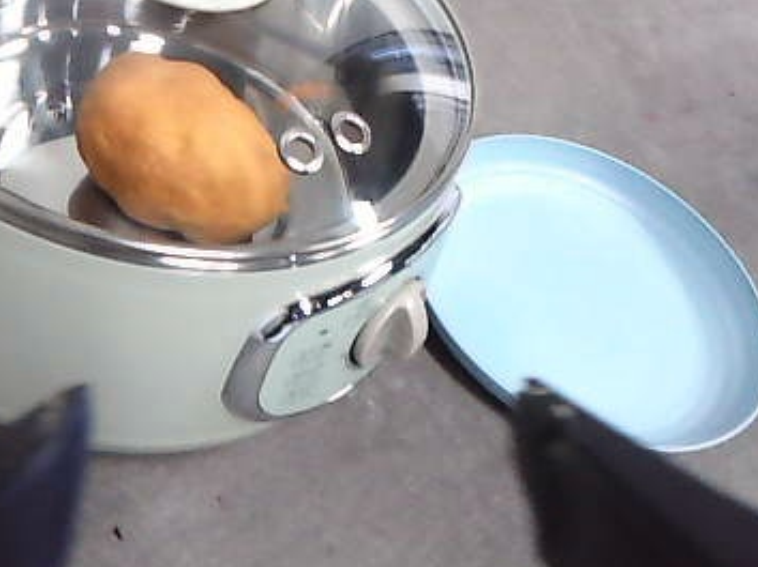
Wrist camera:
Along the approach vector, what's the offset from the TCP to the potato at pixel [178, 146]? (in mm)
241 mm
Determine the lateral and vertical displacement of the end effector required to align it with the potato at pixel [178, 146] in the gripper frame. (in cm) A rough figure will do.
left 5 cm, down 3 cm
